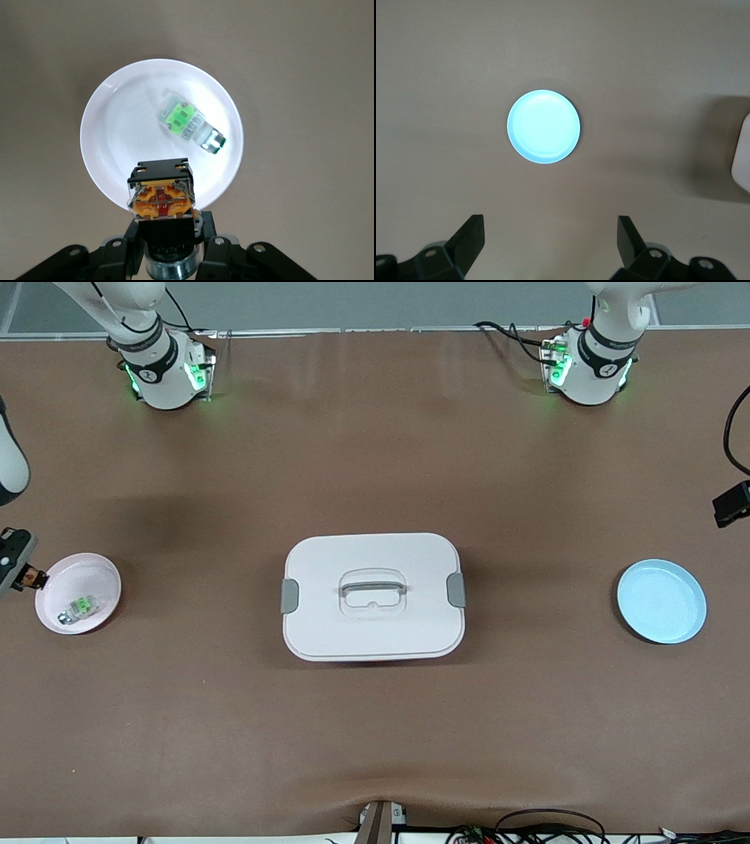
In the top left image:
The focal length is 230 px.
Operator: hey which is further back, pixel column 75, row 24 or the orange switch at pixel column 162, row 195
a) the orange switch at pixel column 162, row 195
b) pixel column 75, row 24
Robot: b
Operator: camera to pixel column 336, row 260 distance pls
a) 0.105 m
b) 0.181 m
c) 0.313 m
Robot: c
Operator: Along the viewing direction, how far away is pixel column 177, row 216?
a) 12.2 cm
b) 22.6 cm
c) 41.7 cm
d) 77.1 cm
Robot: a
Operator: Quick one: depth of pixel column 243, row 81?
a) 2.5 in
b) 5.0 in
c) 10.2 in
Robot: c
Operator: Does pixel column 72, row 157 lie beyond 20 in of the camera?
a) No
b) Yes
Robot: a
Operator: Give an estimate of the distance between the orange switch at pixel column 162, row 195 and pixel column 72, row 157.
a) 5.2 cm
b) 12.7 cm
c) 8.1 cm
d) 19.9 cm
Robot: d
